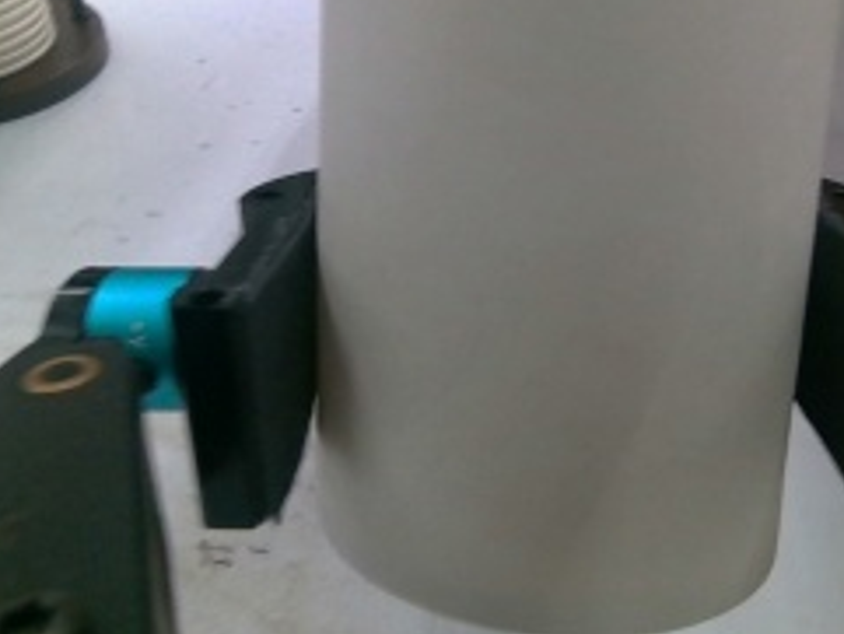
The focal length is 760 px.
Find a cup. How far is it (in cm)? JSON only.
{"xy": [579, 201], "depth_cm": 7.0}
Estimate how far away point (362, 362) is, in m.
0.08
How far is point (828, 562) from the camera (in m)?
0.18
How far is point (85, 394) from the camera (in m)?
0.07
